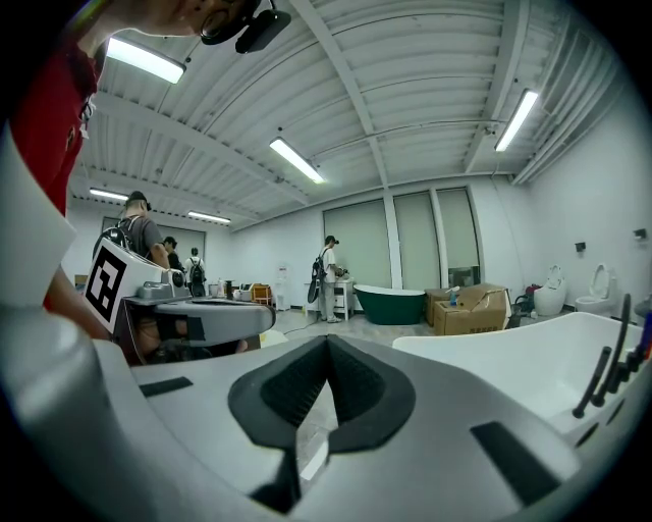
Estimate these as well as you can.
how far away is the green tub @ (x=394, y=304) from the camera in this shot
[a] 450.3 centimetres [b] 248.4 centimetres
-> b
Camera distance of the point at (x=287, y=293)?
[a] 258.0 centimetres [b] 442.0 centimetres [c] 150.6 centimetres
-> b
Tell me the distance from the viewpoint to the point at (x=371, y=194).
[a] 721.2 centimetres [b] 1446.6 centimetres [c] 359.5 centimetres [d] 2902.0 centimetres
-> c
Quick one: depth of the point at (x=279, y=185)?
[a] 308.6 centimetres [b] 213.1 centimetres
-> a
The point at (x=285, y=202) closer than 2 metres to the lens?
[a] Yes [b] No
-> b
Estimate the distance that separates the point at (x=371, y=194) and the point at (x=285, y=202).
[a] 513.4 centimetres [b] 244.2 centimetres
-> b
